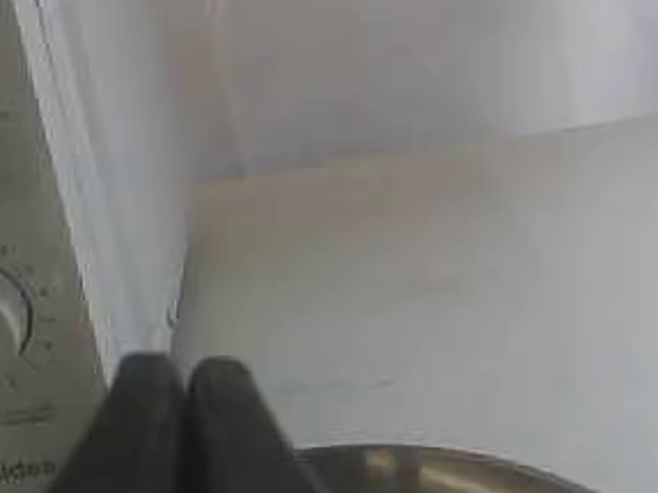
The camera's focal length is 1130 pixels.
> What's the additional depth of the spot at pixel [631, 8] compared with the spot at pixel [466, 361]? A rough figure will do.
about 27 cm
> What's the additional depth of the spot at pixel [345, 184] compared with the spot at pixel [102, 218]? A rough figure will do.
about 34 cm
> What's the additional depth of the spot at pixel [388, 10] compared with the spot at pixel [317, 384]? A rough figure will do.
about 26 cm
> Tell me the distance between the camera and the spot at pixel [33, 331]. A rough figure will do.
about 40 cm
> How far apart, point to point, are the spot at pixel [388, 10] and the spot at pixel [33, 331]? A rough figure will do.
about 47 cm
> Taking depth into account, what's the distance between the spot at pixel [102, 218] and the spot at pixel [466, 361]? A rough figure will do.
about 20 cm
> How much distance lies between the spot at pixel [317, 384] and the spot at pixel [345, 184], point to point? A rough figure will do.
about 26 cm
